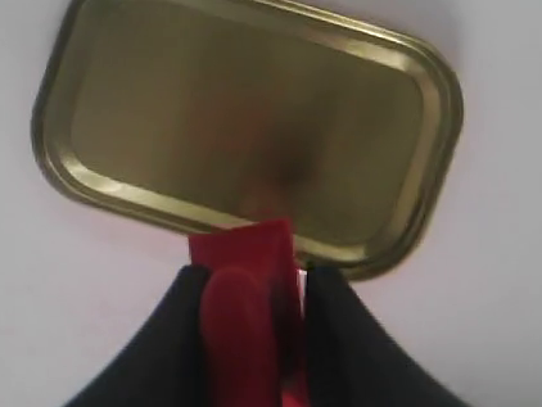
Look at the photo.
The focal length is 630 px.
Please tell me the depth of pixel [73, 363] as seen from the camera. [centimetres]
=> 23.1 centimetres.
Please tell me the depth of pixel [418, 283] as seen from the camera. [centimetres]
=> 22.8 centimetres.
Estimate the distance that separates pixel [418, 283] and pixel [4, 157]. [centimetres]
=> 15.1 centimetres.
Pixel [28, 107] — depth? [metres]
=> 0.214 metres.
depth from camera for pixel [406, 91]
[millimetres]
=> 209 millimetres.
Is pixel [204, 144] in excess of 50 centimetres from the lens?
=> No.
